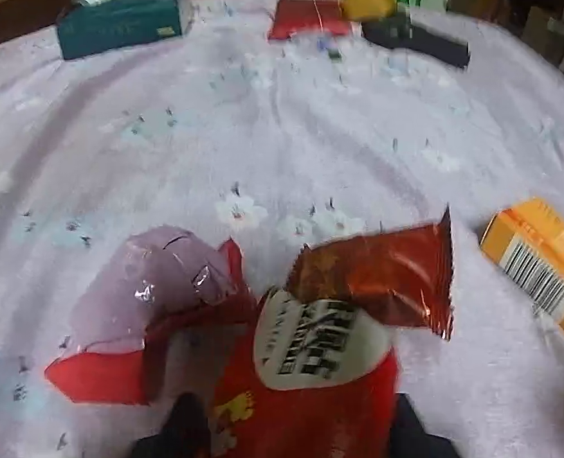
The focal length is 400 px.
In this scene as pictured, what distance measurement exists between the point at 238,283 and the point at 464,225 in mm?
130

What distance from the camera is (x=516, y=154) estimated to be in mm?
252

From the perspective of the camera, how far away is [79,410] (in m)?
0.128

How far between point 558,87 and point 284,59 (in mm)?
329

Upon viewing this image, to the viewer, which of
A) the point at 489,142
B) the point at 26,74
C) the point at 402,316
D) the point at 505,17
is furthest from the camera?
the point at 505,17

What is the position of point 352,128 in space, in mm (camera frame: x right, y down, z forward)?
(46, -69, 259)

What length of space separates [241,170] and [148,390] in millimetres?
135

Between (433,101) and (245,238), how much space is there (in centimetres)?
21.0

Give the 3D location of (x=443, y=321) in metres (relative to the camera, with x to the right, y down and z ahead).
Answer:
(0.050, 0.027, 0.112)

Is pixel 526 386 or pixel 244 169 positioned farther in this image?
pixel 244 169

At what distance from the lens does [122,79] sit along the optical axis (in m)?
0.321

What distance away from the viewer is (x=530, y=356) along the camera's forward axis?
5.67 inches

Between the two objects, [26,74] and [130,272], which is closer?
[130,272]

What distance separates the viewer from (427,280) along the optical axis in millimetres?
120

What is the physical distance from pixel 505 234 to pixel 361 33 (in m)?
0.323

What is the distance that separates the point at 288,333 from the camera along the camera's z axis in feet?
0.399

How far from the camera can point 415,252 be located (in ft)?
0.418

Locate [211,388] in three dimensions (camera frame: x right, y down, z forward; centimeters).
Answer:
(-2.7, 5.9, 13.7)

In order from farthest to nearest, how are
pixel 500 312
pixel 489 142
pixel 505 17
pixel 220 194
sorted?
pixel 505 17 → pixel 489 142 → pixel 220 194 → pixel 500 312

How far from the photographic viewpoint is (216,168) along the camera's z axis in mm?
226

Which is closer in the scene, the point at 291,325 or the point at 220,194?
the point at 291,325

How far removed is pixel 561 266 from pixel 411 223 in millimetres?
80

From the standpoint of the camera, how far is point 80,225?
19.4 centimetres
